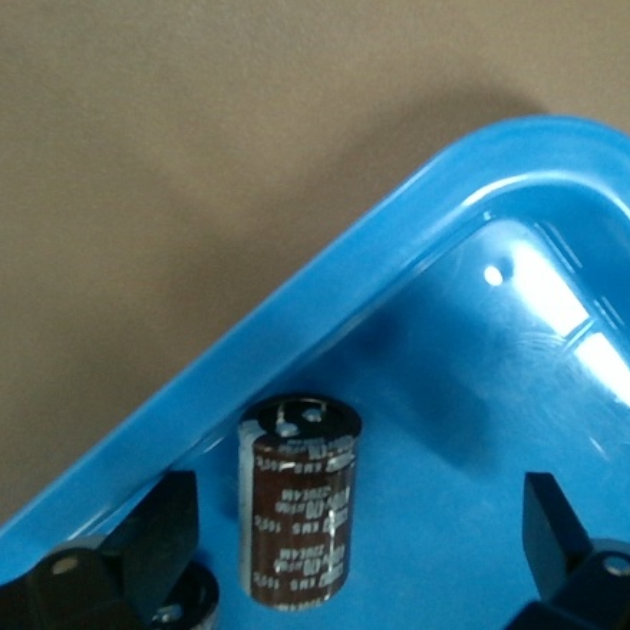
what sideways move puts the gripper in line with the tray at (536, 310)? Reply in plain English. The lateral offset of the tray at (536, 310) from the gripper fingertips is 4.8 centimeters to the right.
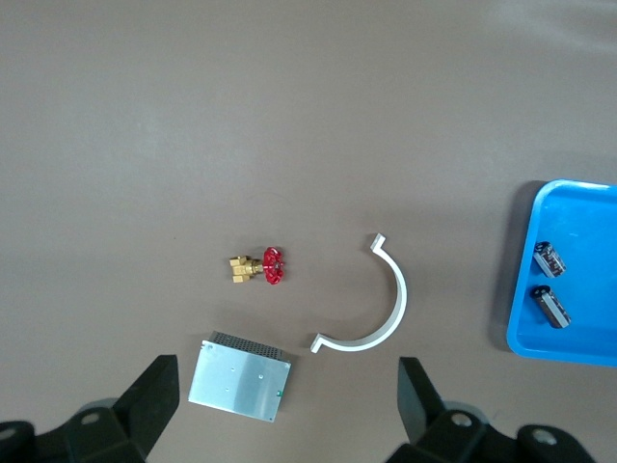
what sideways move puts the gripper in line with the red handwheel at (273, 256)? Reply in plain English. The lateral offset of the red handwheel at (273, 256) from the gripper fingertips is 4.3 centimeters to the left.
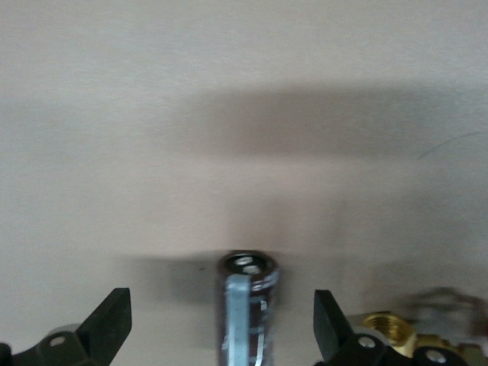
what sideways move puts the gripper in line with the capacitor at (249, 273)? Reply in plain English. The lateral offset of the capacitor at (249, 273) from the gripper fingertips is 1.4 centimeters to the right.
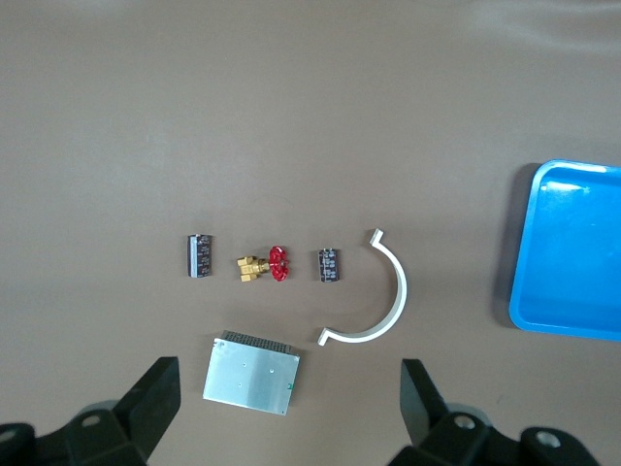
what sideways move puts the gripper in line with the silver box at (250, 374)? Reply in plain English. The lateral offset of the silver box at (250, 374) from the gripper fingertips is 8.5 centimeters to the left.
